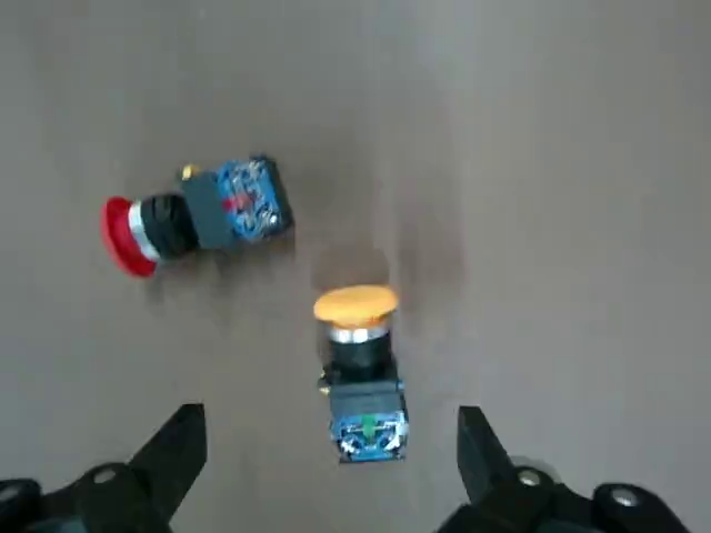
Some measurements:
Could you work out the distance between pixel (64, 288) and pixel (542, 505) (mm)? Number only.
234
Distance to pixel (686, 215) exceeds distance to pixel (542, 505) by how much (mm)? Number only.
113
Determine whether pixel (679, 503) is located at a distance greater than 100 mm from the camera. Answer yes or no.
Yes.
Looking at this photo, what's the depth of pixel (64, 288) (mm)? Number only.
220
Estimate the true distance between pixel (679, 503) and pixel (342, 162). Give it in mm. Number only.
242
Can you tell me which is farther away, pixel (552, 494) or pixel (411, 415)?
pixel (411, 415)
